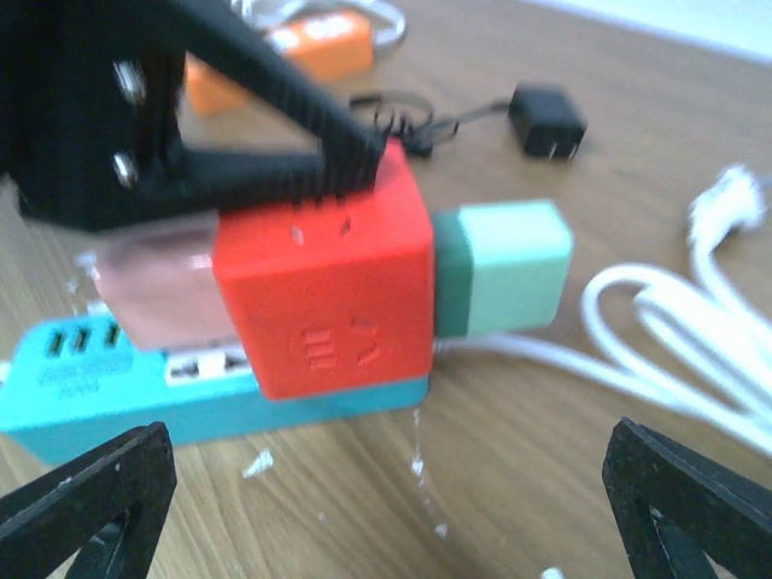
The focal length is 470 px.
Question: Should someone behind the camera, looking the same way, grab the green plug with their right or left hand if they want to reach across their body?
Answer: Left

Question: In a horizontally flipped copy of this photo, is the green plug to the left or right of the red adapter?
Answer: Left

